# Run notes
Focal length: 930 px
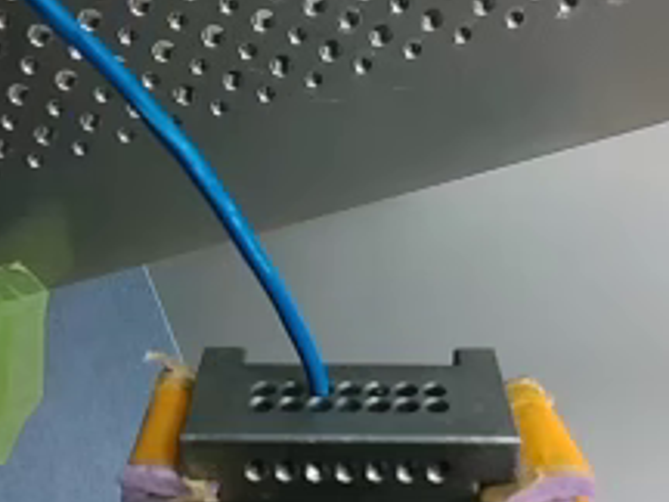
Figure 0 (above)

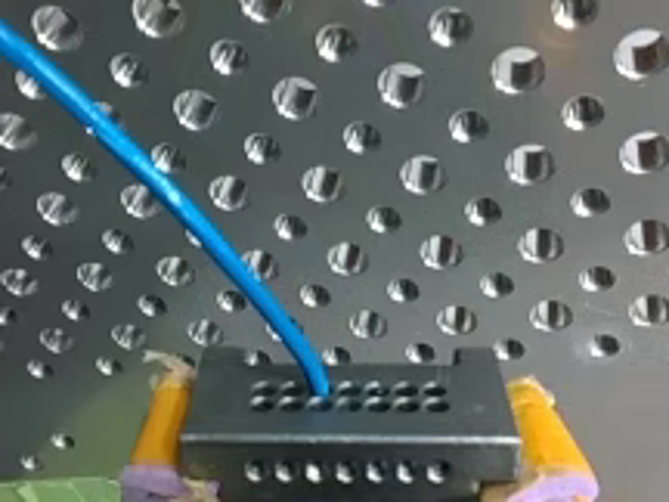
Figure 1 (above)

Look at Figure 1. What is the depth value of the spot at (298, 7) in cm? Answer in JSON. {"value_cm": 15.9}
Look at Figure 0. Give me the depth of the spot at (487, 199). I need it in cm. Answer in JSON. {"value_cm": 74.6}
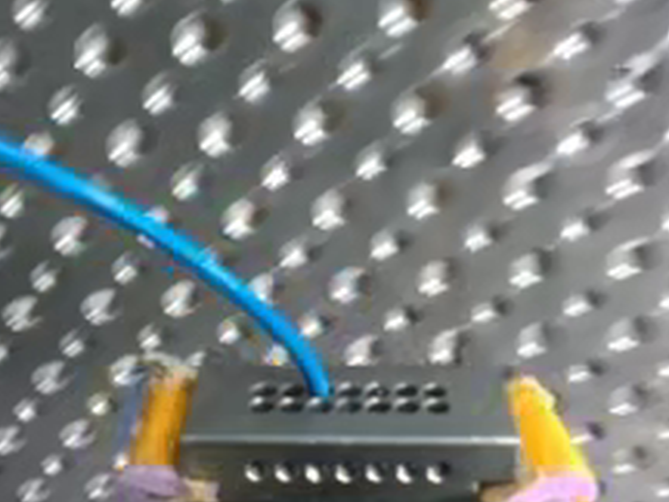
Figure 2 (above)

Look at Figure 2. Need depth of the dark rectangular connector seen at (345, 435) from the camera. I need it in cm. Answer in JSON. {"value_cm": 12.1}
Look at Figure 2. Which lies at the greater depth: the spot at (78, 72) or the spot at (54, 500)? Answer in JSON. {"value": "spot at (54, 500)"}
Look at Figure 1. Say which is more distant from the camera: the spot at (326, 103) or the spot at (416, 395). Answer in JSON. {"value": "spot at (326, 103)"}
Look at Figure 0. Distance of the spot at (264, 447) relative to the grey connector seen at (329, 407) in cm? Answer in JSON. {"value_cm": 1.2}
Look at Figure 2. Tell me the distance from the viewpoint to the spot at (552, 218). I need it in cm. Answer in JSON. {"value_cm": 19.3}
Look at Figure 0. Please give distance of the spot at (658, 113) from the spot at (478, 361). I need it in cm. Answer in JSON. {"value_cm": 28.1}
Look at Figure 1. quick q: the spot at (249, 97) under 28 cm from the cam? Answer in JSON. {"value": true}
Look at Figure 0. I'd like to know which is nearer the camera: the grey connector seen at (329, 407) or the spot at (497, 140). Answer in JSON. {"value": "grey connector seen at (329, 407)"}
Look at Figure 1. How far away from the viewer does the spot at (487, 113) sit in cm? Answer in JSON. {"value_cm": 16.7}
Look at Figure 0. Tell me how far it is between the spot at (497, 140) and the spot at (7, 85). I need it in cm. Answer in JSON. {"value_cm": 19.7}
